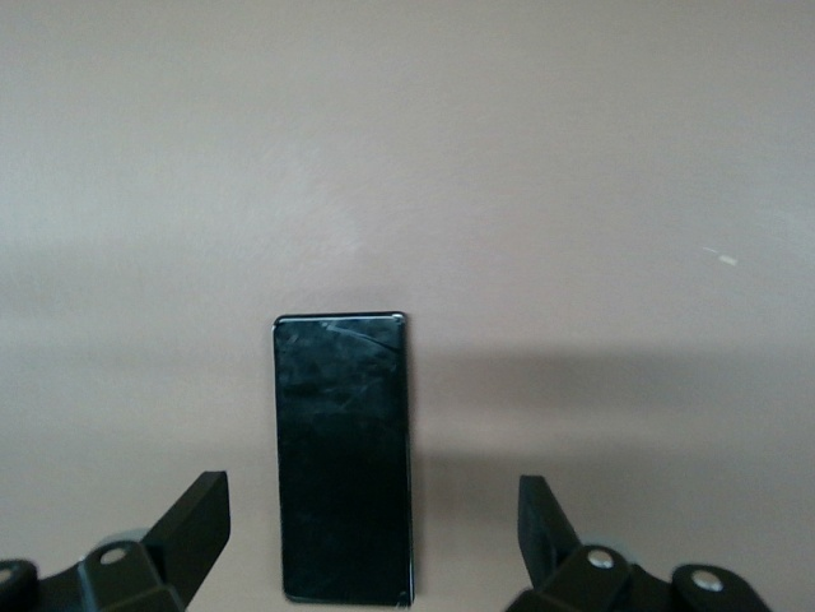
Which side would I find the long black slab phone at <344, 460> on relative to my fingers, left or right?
left

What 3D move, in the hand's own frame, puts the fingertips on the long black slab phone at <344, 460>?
2.3 cm to the left, 3.1 cm down, 9.2 cm forward

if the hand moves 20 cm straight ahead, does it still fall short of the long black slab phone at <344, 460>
no

